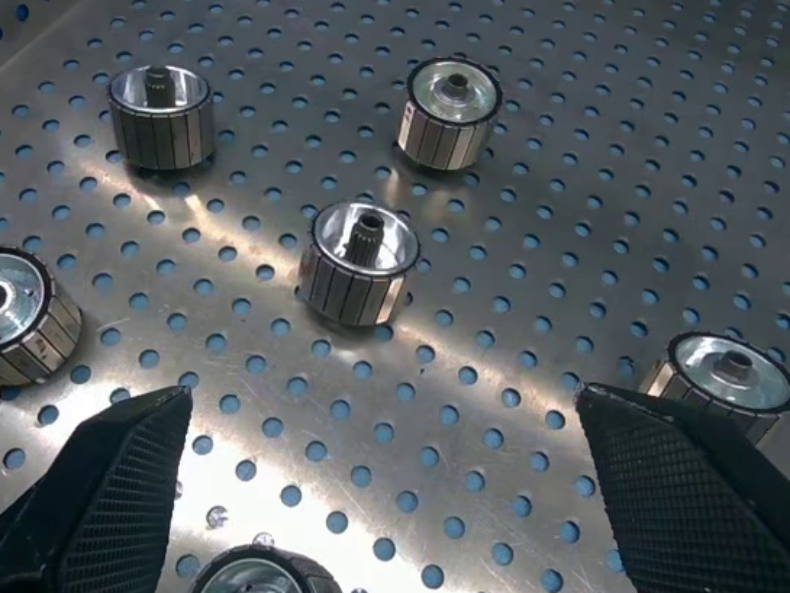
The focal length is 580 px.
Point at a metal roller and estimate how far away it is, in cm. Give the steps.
Position in the image: (452, 93)
Edges: (429, 167), (465, 60)
Span in the image = sqrt((465 - 429)^2 + (167 - 60)^2) = 113 px
Real span: about 4.6 cm
Depth = focal length * real span / span in the image = 580 * 4.6 / 113 = 23.6 cm
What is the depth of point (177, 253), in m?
0.219
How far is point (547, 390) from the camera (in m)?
0.204
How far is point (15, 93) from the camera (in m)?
0.247
